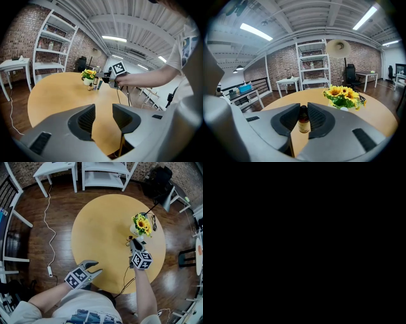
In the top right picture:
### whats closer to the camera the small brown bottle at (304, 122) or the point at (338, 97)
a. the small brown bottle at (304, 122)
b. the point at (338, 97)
a. the small brown bottle at (304, 122)

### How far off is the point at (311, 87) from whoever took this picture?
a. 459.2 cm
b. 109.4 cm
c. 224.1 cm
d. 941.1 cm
c. 224.1 cm

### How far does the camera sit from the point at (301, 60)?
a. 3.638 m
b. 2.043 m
b. 2.043 m

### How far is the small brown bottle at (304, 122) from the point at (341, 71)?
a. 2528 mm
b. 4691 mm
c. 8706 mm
a. 2528 mm

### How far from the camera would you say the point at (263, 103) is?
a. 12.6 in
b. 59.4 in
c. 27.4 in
b. 59.4 in

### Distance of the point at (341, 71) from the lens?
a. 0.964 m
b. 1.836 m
b. 1.836 m

